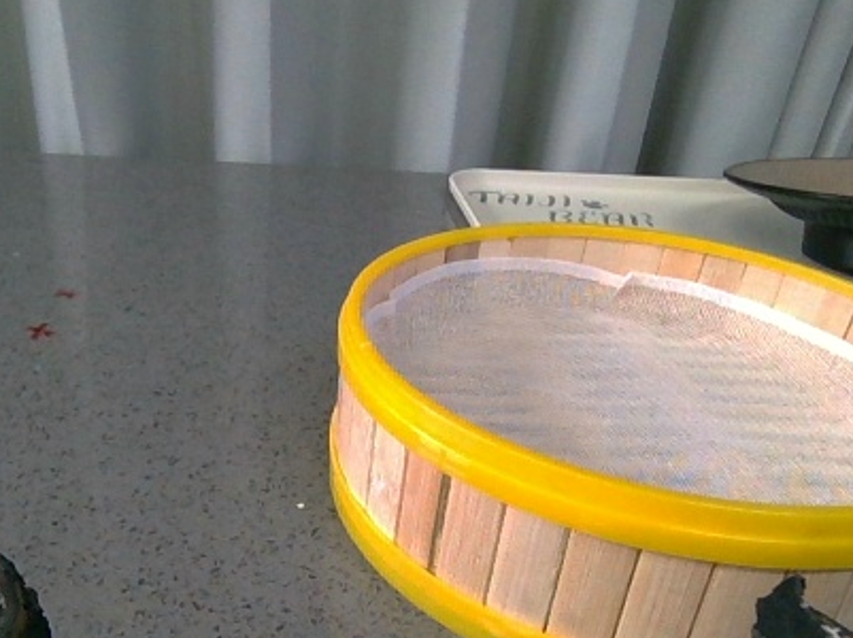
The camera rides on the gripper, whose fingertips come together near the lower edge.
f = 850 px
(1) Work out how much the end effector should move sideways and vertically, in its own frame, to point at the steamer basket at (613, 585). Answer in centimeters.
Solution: right 6.8 cm, down 7.2 cm
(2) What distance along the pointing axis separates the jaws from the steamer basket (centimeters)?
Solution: about 9.4 cm
